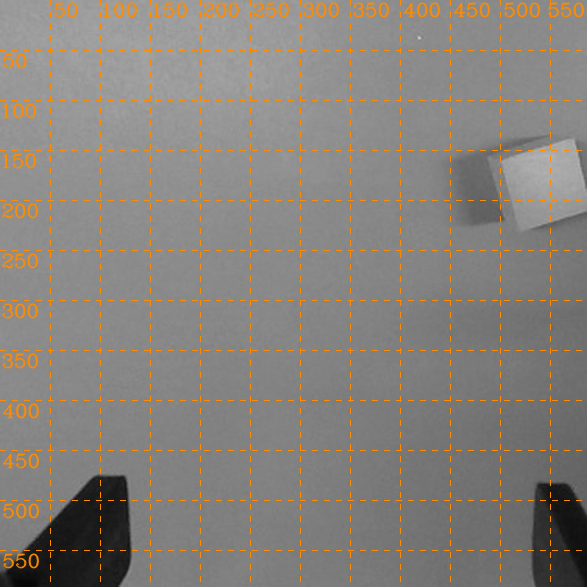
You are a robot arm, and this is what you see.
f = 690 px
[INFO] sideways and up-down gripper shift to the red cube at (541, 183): 5 inches to the right and 3 inches up
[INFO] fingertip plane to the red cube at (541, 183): 15 inches
